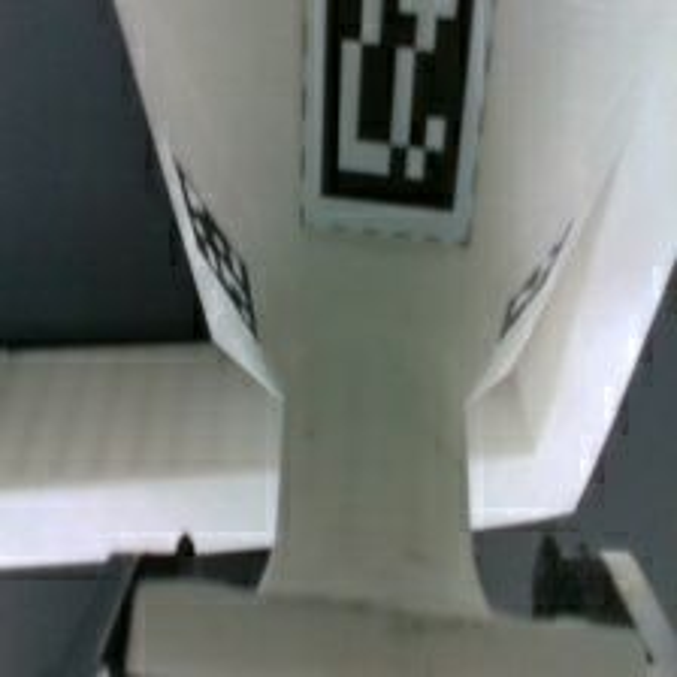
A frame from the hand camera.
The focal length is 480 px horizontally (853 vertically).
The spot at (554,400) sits 0.13 meters from the camera.
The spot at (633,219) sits 0.10 meters from the camera.
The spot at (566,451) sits 0.13 meters from the camera.
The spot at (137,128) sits 0.12 meters from the camera.
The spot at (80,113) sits 0.12 meters from the camera.
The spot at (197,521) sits 0.14 meters from the camera.
